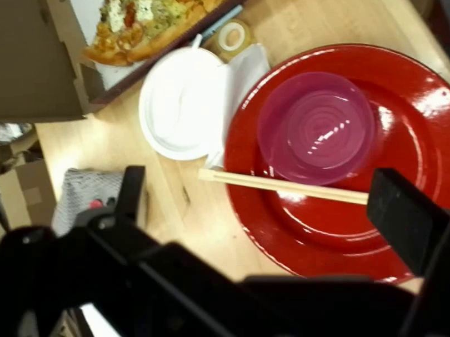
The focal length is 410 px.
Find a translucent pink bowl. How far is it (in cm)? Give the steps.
Pixel: (316, 128)
Edge pixels: (257, 122), (377, 134)
Size in pixels = √((377 − 257)² + (134 − 122)²) = 121 px
Real size ≈ 12.8 cm
Distance from the camera = focal length × real size / size in pixels = 410 × 12.8 / 121 = 43.4 cm
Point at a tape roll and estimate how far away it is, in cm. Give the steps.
Pixel: (232, 37)
Edge pixels: (213, 51), (248, 26)
Size in pixels = √((248 − 213)² + (51 − 26)²) = 43 px
Real size ≈ 5.9 cm
Distance from the camera = focal length × real size / size in pixels = 410 × 5.9 / 43 = 56.3 cm
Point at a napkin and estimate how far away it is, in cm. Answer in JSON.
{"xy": [244, 73], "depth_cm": 50.6}
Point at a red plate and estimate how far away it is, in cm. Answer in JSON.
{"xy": [327, 248], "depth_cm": 44.1}
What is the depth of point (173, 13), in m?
0.56
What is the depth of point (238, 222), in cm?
52.3
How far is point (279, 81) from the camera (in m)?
0.47
